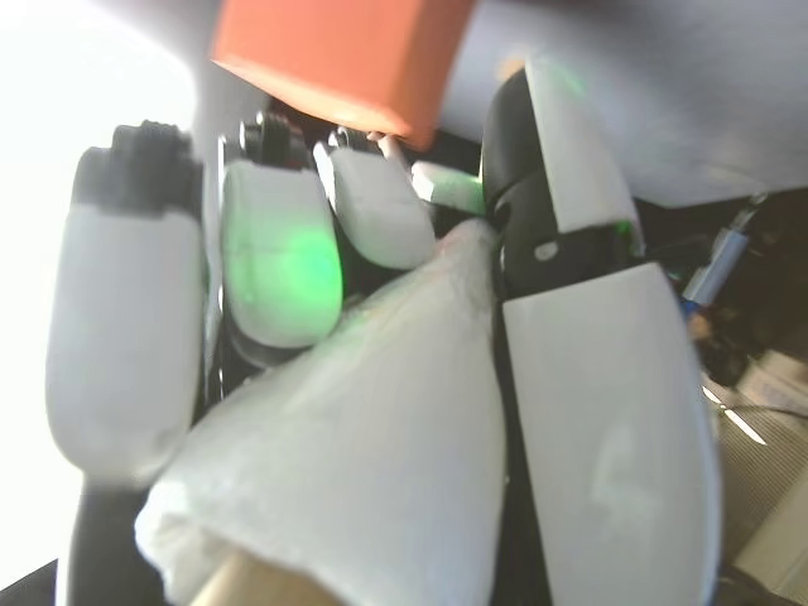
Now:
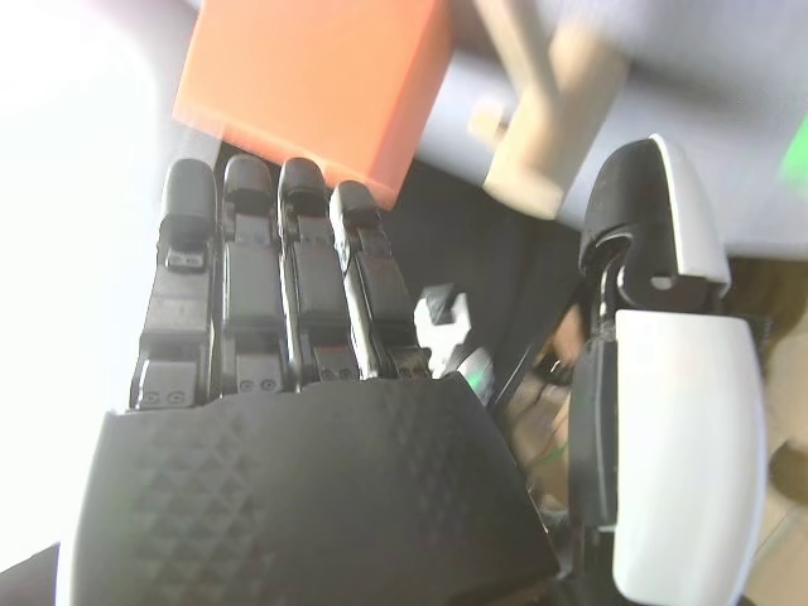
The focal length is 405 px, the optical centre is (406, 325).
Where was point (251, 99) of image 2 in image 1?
[280, 49]
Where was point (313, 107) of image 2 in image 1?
[338, 51]
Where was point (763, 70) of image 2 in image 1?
out of view
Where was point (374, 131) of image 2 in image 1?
[396, 69]
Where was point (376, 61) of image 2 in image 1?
[395, 0]
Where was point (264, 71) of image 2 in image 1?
[290, 21]
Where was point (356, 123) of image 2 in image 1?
[379, 62]
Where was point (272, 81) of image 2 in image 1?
[297, 30]
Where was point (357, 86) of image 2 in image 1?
[378, 26]
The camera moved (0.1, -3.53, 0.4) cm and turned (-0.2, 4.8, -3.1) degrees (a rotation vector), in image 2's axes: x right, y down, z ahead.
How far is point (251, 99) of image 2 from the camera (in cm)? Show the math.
In image 1: (280, 49)
Lens distortion: too large to triangulate
Estimated depth: about 18.4 cm
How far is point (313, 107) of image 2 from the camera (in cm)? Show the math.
In image 1: (338, 51)
Lens distortion: too large to triangulate
Estimated depth: about 18.5 cm
